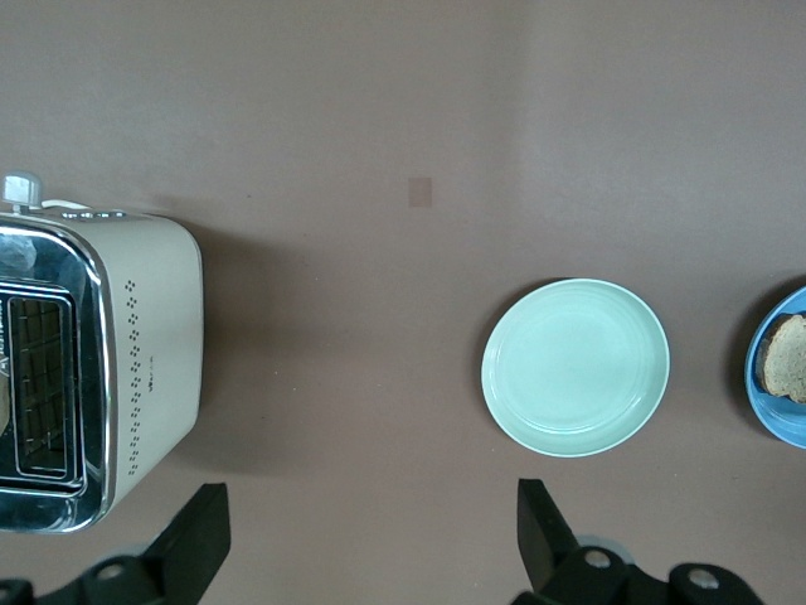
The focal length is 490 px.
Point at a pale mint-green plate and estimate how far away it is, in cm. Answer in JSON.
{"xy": [574, 364], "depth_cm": 53.1}
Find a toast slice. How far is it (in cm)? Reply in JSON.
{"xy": [782, 352], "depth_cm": 51.5}
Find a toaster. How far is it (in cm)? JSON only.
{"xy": [102, 330], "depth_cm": 34.9}
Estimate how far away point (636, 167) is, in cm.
49.6
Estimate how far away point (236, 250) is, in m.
0.516
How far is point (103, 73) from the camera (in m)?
0.481
